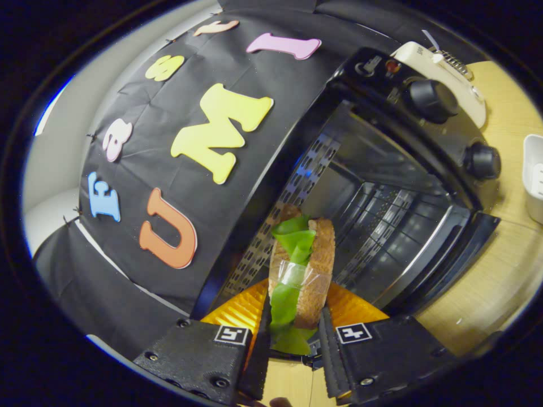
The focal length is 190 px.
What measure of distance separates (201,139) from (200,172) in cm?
13.4

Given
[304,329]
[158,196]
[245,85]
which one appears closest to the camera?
[304,329]

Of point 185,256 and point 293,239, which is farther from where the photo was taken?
point 185,256

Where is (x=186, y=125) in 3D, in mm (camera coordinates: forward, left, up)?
(570, 323, 332)

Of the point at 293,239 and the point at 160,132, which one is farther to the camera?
the point at 160,132

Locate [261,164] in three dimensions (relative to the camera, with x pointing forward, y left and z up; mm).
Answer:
(545, 31, 135)

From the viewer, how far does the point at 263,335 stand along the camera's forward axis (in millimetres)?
64

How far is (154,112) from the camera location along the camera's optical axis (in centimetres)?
57.5

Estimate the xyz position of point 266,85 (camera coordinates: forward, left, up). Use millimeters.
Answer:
(493, 26, 454)

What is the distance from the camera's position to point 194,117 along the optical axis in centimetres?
56.1

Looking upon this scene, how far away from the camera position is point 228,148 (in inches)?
21.93

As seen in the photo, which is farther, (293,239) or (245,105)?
(245,105)

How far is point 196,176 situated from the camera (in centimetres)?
58.5

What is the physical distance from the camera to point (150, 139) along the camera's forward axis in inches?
23.32

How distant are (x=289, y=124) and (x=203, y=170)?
0.328 meters

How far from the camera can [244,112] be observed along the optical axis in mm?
528

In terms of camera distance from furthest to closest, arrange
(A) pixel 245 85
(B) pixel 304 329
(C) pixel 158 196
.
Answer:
(C) pixel 158 196 → (A) pixel 245 85 → (B) pixel 304 329

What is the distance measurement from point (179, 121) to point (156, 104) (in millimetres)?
216

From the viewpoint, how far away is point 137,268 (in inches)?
27.25

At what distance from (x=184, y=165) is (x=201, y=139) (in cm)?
11.9

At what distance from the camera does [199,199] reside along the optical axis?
1.946 ft

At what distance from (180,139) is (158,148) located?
0.118 metres

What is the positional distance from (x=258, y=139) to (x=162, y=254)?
64.5 centimetres
